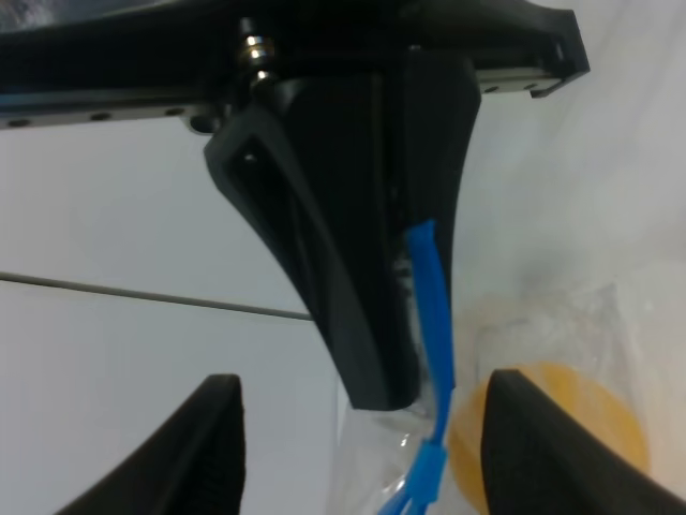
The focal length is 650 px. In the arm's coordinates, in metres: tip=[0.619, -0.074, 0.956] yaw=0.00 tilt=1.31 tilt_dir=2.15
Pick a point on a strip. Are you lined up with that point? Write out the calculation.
Strip: at (431, 311)
Where the gripper would land, going straight down: (376, 421)
Error right in the picture: about 0.019 m
Error up in the picture: about 0.015 m
Picture right, in the arm's axes = (cos(yaw), sin(yaw)) = (cos(0.00), sin(0.00)) = (1.000, 0.000)
Picture up, in the arm's axes = (-sin(yaw), cos(yaw)) = (0.000, 1.000)
Move = error right * picture right + error up * picture up = 0.019 * (1.000, 0.000) + 0.015 * (0.000, 1.000) = (0.019, 0.015) m
Target = tip + move = (0.619, -0.074) + (0.019, 0.015) = (0.638, -0.059) m
Length of the move = sqrt(0.019^2 + 0.015^2) = 0.024 m
Lined up (within 0.02 m)? 0.024 >= 0.02, so no
